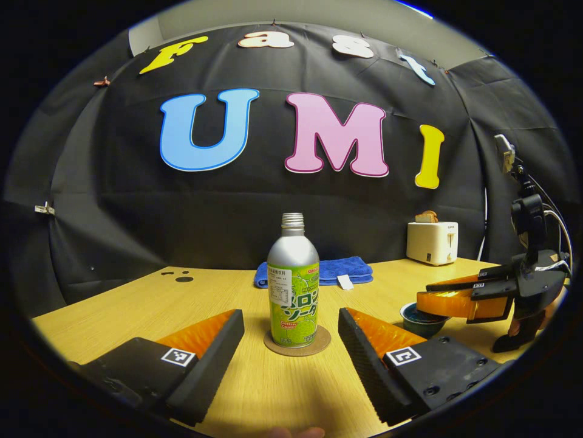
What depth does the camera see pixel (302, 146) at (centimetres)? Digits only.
54.1
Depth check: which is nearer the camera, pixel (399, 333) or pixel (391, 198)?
pixel (399, 333)
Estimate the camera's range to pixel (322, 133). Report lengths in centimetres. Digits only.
54.1
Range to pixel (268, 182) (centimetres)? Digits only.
55.3
